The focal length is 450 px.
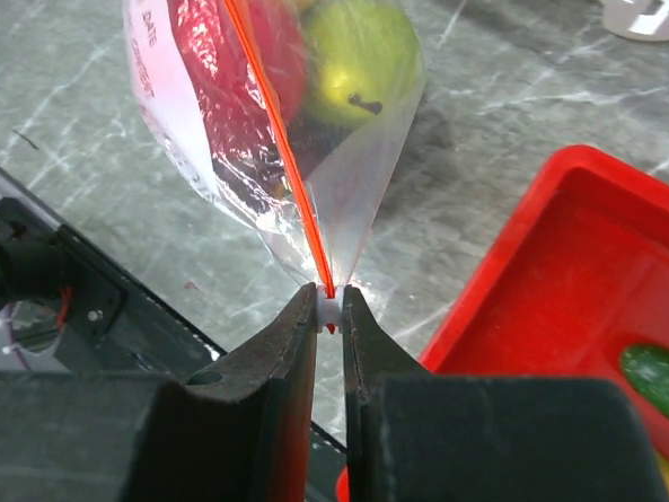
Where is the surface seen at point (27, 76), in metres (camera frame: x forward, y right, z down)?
(0.500, -0.347, -0.198)

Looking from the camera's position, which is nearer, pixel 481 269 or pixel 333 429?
pixel 481 269

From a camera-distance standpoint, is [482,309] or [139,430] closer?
[139,430]

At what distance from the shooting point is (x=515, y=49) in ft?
1.108

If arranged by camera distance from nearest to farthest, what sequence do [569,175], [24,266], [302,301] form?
[302,301] → [569,175] → [24,266]

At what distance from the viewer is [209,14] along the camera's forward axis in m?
0.142

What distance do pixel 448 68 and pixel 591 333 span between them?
0.769 feet

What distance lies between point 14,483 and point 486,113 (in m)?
0.369

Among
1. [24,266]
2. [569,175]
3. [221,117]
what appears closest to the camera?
[221,117]

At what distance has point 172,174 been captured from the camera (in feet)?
1.456

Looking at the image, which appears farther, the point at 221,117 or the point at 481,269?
the point at 481,269

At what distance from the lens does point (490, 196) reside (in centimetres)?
34.8

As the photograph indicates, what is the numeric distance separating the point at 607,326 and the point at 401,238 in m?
0.168

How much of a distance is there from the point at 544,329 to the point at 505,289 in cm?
4.2

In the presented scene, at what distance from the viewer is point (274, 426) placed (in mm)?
69

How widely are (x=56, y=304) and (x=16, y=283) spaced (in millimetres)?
66

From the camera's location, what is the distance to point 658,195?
0.246 meters

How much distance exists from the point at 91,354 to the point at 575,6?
555mm

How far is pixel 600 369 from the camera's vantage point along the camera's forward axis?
32.4 cm

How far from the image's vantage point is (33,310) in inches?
19.76

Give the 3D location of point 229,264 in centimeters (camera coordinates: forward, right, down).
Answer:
(42.7, -10.0, 1.3)

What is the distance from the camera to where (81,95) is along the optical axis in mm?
477

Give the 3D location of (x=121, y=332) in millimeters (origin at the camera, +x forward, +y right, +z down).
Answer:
(468, -222, 85)
